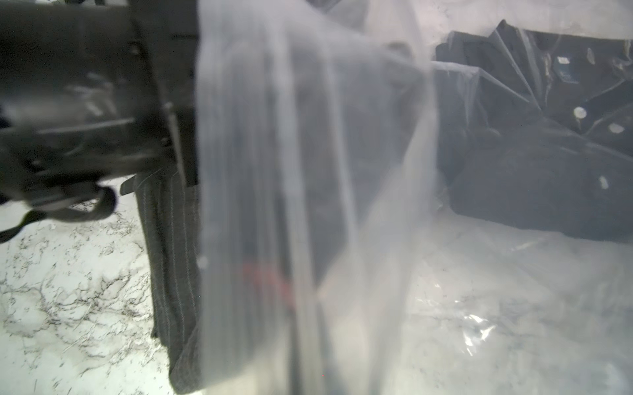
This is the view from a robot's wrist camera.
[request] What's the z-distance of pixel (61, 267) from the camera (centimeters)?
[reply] 24.0
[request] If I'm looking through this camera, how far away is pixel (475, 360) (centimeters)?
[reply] 20.2
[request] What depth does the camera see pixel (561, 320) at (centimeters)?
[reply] 20.7
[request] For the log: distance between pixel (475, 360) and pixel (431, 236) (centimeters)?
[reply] 10.7
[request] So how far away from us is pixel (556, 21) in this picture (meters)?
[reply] 0.287
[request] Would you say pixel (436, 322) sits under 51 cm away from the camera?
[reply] Yes
